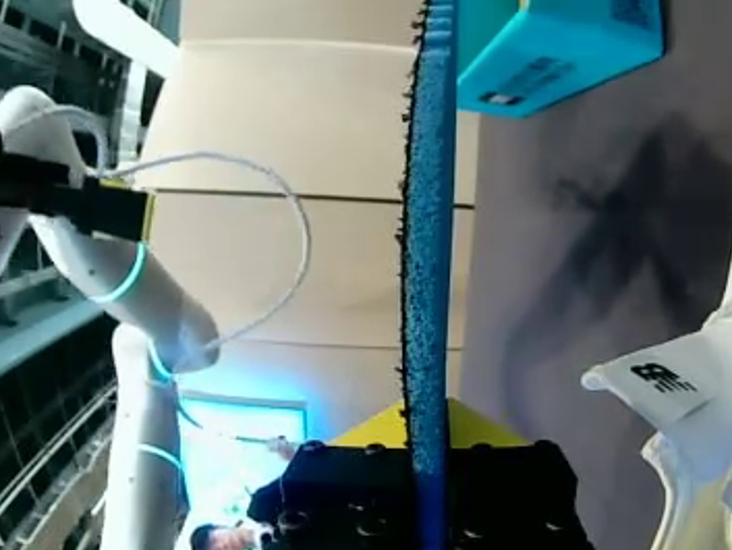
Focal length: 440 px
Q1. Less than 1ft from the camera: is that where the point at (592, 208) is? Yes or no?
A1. no

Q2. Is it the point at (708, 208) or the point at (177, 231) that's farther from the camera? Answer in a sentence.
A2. The point at (177, 231) is deeper.

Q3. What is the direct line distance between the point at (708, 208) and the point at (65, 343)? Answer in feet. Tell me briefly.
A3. About 22.9ft, straight-line.

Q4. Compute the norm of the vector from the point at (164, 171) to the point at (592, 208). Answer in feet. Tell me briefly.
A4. Roughly 5.2ft in a straight line.

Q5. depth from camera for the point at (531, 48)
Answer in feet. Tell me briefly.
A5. 1.1ft from the camera.

